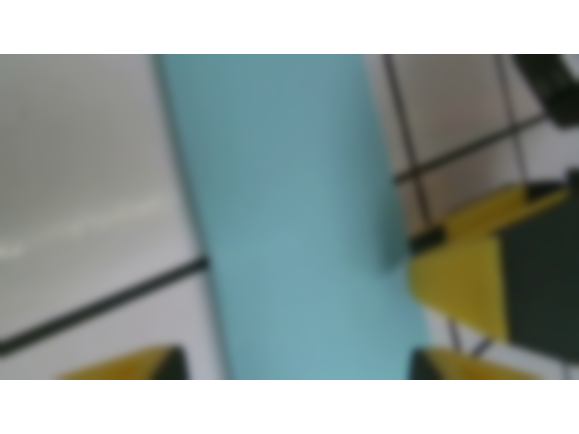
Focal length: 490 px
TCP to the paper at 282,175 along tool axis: 0.098 metres
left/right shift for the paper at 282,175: left 0.006 metres
